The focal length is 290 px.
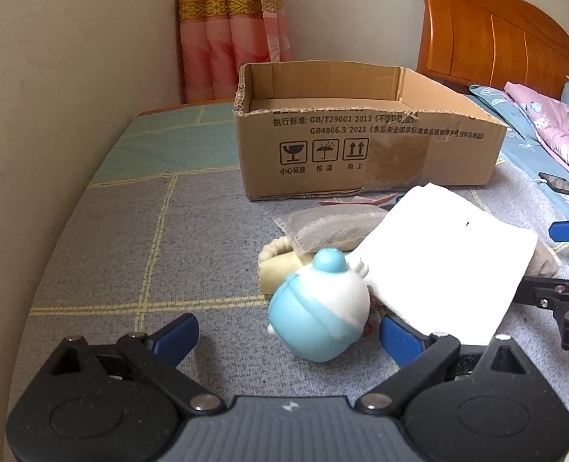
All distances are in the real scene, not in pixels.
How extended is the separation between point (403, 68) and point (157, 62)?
0.496m

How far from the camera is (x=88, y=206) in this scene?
241mm

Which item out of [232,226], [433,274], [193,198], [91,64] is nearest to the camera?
[433,274]

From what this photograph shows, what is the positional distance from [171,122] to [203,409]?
15.83 inches

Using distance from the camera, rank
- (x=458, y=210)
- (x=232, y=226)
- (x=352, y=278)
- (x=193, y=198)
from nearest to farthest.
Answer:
1. (x=352, y=278)
2. (x=458, y=210)
3. (x=232, y=226)
4. (x=193, y=198)

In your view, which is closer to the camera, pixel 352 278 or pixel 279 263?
pixel 352 278

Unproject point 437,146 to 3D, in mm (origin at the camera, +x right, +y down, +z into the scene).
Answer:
(129, -73, 215)

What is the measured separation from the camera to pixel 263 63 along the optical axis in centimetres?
36.3

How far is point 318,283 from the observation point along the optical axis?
12.2 centimetres

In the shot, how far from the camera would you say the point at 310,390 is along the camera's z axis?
12.9 centimetres

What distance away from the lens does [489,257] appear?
149mm

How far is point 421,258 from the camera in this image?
15.2 centimetres

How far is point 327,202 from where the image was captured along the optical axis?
235 mm

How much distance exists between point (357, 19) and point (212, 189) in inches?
45.80

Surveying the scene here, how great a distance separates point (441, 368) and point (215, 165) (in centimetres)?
26.2

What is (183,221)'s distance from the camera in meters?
0.221

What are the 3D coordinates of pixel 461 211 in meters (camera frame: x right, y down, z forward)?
(0.123, -0.015, 0.177)

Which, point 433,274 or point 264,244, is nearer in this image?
point 433,274

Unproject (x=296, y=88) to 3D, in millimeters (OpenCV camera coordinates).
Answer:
(17, -212, 395)

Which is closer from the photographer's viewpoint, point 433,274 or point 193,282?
point 433,274

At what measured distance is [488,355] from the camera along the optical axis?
6.8 centimetres

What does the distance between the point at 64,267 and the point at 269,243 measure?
0.563 ft

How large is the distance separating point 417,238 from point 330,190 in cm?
9.5
